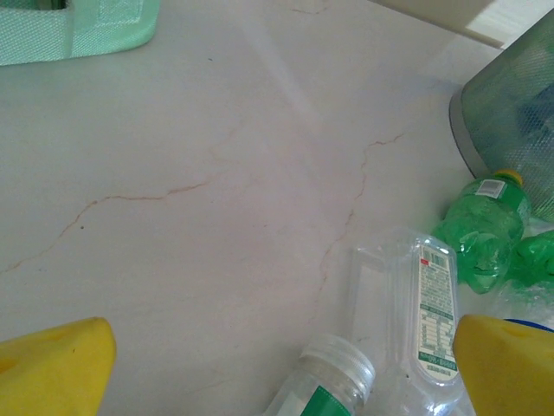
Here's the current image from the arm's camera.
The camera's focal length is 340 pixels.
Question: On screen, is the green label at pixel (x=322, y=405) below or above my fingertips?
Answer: Below.

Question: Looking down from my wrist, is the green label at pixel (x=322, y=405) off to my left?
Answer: No.

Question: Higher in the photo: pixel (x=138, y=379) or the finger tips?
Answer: The finger tips.

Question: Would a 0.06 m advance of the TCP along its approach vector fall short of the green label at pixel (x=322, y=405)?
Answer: No.

